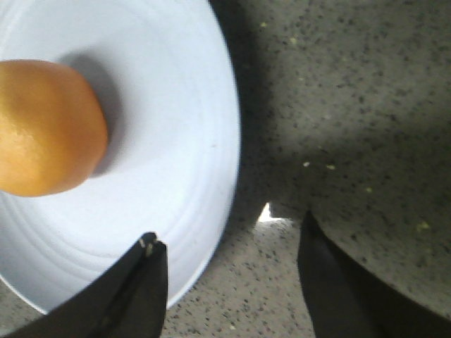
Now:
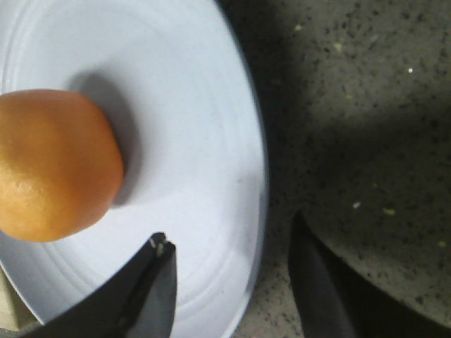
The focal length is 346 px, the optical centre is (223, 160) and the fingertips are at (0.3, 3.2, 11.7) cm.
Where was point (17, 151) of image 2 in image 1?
[20, 104]
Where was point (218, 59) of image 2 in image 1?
[200, 43]
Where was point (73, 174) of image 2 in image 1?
[69, 130]
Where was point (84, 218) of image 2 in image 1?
[72, 177]
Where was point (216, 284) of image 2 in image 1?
[189, 237]
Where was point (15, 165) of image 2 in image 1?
[17, 116]
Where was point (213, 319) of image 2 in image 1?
[186, 264]
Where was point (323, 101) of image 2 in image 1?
[282, 81]
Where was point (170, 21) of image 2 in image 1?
[158, 12]
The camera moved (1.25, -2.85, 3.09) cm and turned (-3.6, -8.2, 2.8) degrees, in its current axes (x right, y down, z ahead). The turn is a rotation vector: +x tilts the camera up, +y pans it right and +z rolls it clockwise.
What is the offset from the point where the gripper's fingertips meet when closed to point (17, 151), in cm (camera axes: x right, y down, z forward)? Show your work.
Same point in image 1: (20, 104)
Lens distortion: small
Without the rotation = (20, 104) rotated by (3.6, 8.2, -2.8) degrees = (77, 94)
Shift in x = 77 - 17 = 60 px
Pixels from centre = 77 - 223 = -146 px
Depth = (focal length * move right - pixels from centre * move ahead) / shift = (346 * 1.25 - (-146) * 3.09) / 60 = (432.5 - (-451.14)) / 60 = 883.64 / 60 = 14.7 cm
Right of the camera: about -8.6 cm
Down from the camera: about -0.4 cm
From the fingertips = (right, down, depth) - fingertips = (-8.6, -0.4, 14.7) - (0.3, 3.2, 11.7) = (-8.9, -3.6, 3.0) cm
Between the fingers? no
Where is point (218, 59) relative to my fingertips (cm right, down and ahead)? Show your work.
Same point in image 1: (200, 43)
Lens distortion: small
Without the rotation = (200, 43) rotated by (3.6, 8.2, -2.8) degrees = (243, 18)
Shift in y = 18 - 59 = -41 px
Pixels from centre = 18 - 160 = -142 px
Depth = (focal length * move down - pixels from centre * move ahead) / shift = (346 * (-2.85) - (-142) * 3.09) / (-41) = (-986.1 - (-438.78)) / (-41) = -547.32 / (-41) = 13.3 cm
Right of the camera = (x - centre x) * depth / focal length = (218 - 223) * 13.3 / 346 = -0.2 cm
Down from the camera = (y - centre y) * depth / focal length = (59 - 160) * 13.3 / 346 = -3.9 cm
From the fingertips = (right, down, depth) - fingertips = (-0.2, -3.9, 13.3) - (0.3, 3.2, 11.7) = (-0.5, -7.1, 1.6) cm
Between the fingers? no
